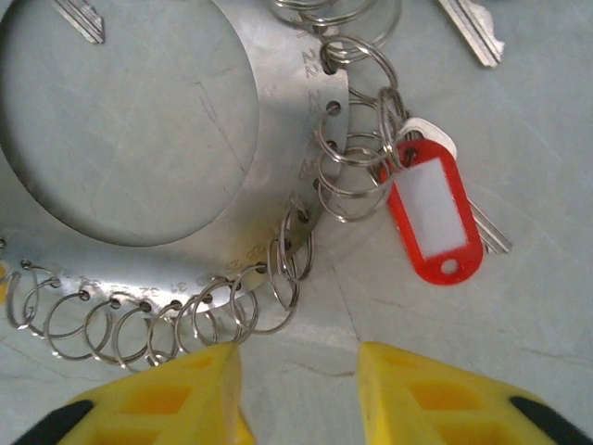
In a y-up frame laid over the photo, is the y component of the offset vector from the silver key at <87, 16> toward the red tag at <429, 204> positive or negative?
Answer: negative
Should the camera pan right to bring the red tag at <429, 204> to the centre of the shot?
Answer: yes
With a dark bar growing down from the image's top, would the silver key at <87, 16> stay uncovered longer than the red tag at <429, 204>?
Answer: no
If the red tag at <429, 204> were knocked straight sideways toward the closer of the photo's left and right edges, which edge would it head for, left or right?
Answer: right
